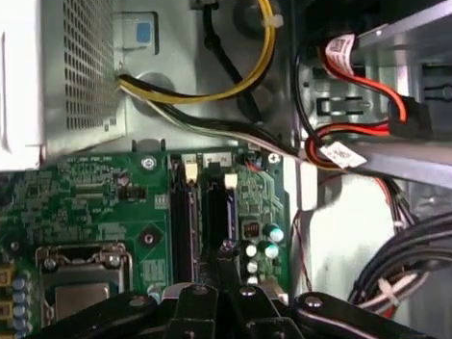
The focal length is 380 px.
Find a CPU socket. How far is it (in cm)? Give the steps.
Position in the image: (80, 274)
Edges: (40, 286), (132, 276)
Span in pixels = √((132 − 40)² + (286 − 276)²) = 93 px
Physical span ≈ 5.1 cm
Distance = focal length × physical span / span in pixels = 380 × 5.1 / 93 = 20.8 cm
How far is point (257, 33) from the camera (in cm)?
23.6
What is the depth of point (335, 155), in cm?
15.8
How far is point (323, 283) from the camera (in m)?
0.238
